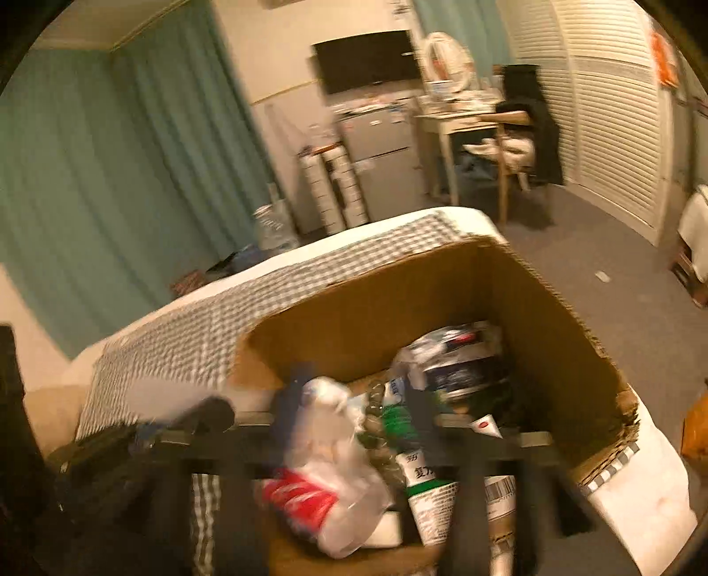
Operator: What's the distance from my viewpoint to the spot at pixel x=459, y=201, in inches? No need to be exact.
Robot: 70
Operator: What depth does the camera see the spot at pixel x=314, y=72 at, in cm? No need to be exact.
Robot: 143
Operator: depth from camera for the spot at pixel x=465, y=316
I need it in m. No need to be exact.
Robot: 0.30
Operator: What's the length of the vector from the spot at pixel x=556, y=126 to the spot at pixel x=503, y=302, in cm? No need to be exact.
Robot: 145
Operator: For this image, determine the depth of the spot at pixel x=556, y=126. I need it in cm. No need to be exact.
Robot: 93
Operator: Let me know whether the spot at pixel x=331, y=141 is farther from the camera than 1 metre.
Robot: yes
